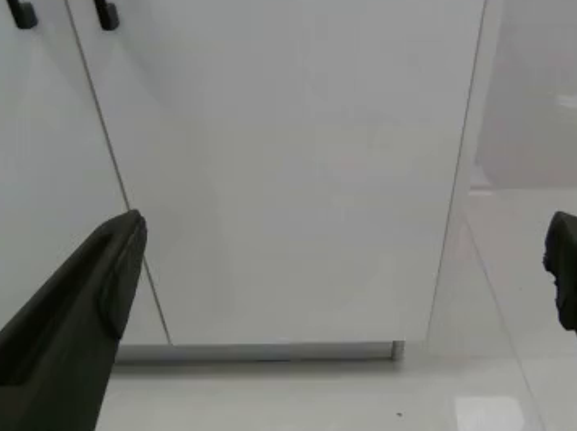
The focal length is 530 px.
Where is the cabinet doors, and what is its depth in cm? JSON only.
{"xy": [282, 128], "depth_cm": 56.2}
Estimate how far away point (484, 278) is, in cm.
100.2
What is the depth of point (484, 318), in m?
0.923
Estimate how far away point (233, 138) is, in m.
0.571
